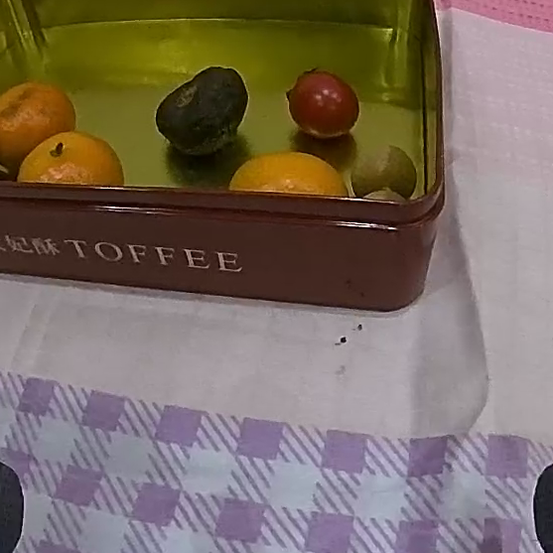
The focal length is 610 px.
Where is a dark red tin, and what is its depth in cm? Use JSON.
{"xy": [184, 249], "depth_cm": 19.1}
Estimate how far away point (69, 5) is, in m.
0.30
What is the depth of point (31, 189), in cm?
17.7
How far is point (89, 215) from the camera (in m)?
0.18
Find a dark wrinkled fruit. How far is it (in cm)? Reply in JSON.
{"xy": [201, 110], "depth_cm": 22.8}
